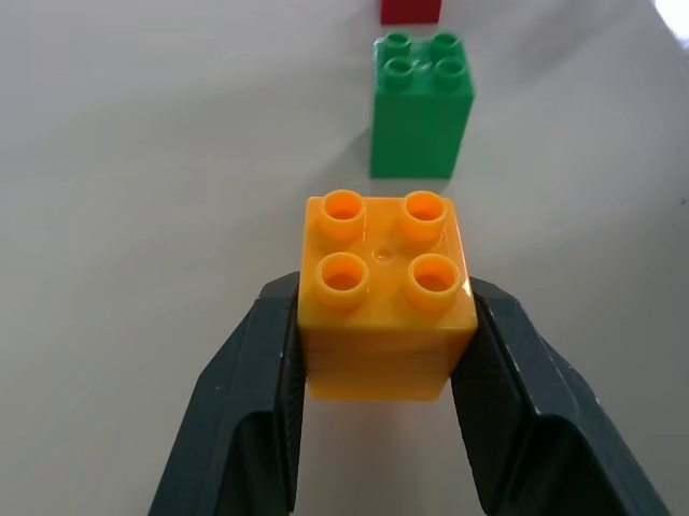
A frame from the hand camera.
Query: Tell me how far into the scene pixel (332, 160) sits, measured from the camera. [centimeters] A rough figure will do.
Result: about 17 cm
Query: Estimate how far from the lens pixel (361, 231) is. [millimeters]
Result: about 85 mm
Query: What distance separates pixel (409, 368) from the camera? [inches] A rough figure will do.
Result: about 3 in
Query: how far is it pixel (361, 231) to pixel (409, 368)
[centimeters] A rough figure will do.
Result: about 3 cm
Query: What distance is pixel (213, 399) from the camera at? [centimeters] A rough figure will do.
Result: about 6 cm
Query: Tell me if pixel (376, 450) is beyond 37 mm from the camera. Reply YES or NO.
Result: YES
